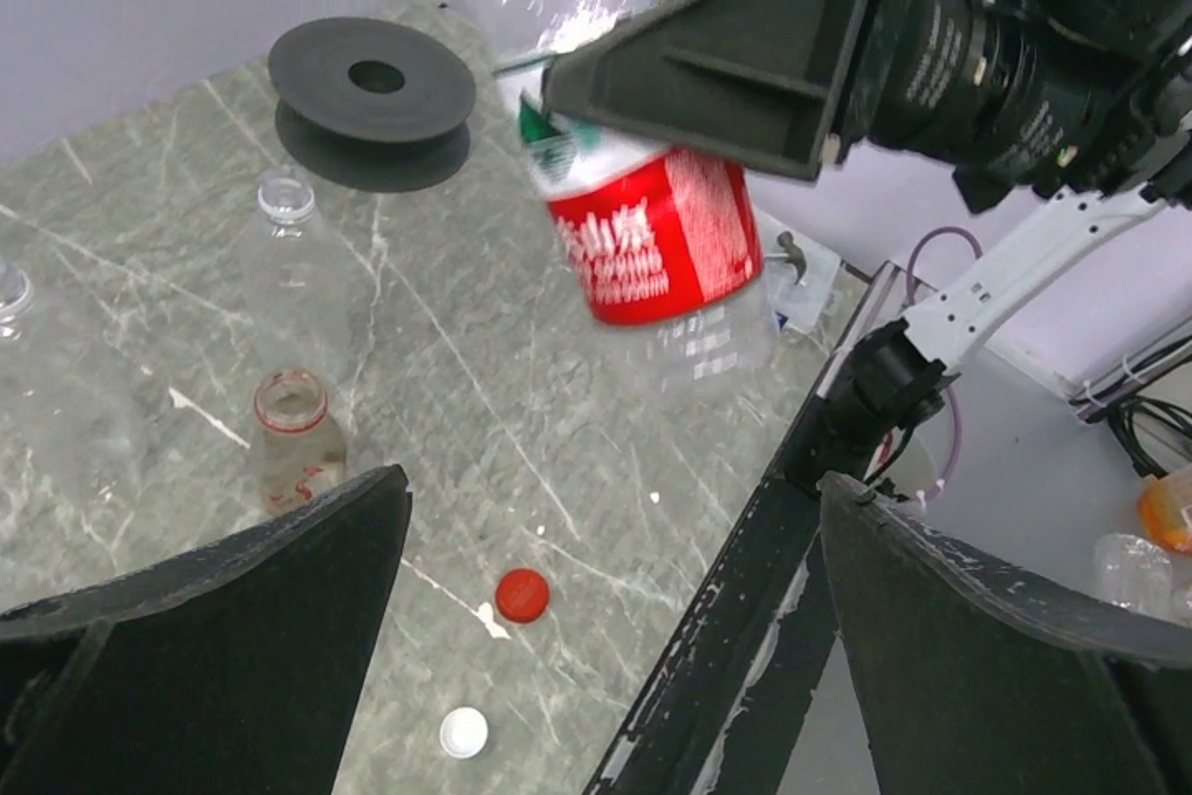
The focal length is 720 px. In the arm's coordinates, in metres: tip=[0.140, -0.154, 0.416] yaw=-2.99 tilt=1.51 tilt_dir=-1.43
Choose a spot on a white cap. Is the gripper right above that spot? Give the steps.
White cap: at (464, 724)
Going straight down, the gripper lands at: (456, 773)
Error right in the image ≈ -0.001 m
Error up in the image ≈ 0.027 m
Image right, in the arm's axes = (cos(yaw), sin(yaw)) = (cos(-2.99), sin(-2.99)) = (-0.989, -0.151)
Image up, in the arm's axes = (-sin(yaw), cos(yaw)) = (0.151, -0.989)
Move = error right × image right + error up × image up = -0.001 × (-0.989, -0.151) + 0.027 × (0.151, -0.989) = (0.005, -0.027) m
New position = tip + move = (0.140, -0.154) + (0.005, -0.027) = (0.145, -0.181) m
Length of the move = √(0.005² + (-0.027)²) = 0.027 m
Lined up (within 0.02 m)? 0.027 ≥ 0.02, so no
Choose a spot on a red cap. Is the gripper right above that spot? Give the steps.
Red cap: at (522, 592)
Going straight down, the gripper lands at: (456, 773)
Error right in the image ≈ 0.028 m
Error up in the image ≈ 0.124 m
Image right, in the arm's axes = (cos(yaw), sin(yaw)) = (cos(-2.99), sin(-2.99)) = (-0.989, -0.151)
Image up, in the arm's axes = (-sin(yaw), cos(yaw)) = (0.151, -0.989)
Move = error right × image right + error up × image up = 0.028 × (-0.989, -0.151) + 0.124 × (0.151, -0.989) = (-0.009, -0.127) m
New position = tip + move = (0.140, -0.154) + (-0.009, -0.127) = (0.131, -0.281) m
Length of the move = √((-0.009)² + (-0.127)²) = 0.127 m
Lined up (within 0.02 m)? 0.127 ≥ 0.02, so no
